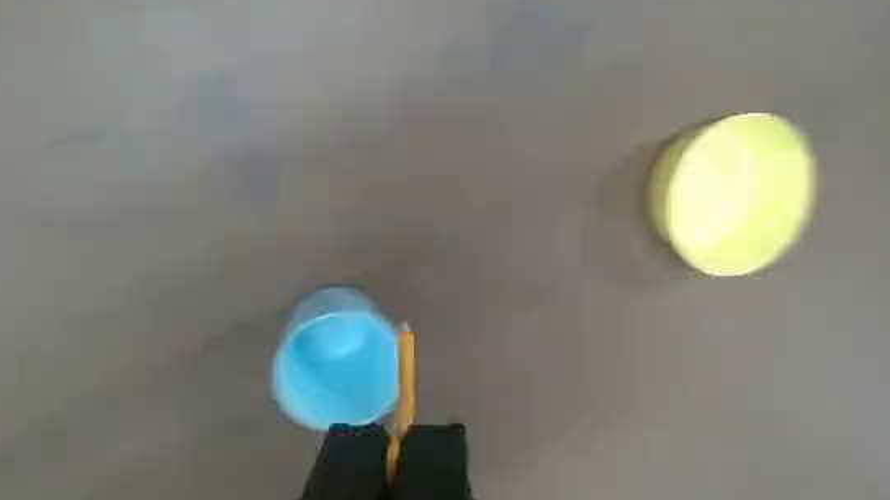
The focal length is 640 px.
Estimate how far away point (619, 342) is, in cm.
51.3
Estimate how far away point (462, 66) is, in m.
0.43
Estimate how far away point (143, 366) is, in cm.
42.5
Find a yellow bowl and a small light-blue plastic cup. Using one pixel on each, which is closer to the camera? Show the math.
Yellow bowl: at (733, 183), depth ≈ 49.6 cm
Small light-blue plastic cup: at (337, 352), depth ≈ 44.9 cm
Comparison: 44.9 < 49.6
Answer: small light-blue plastic cup
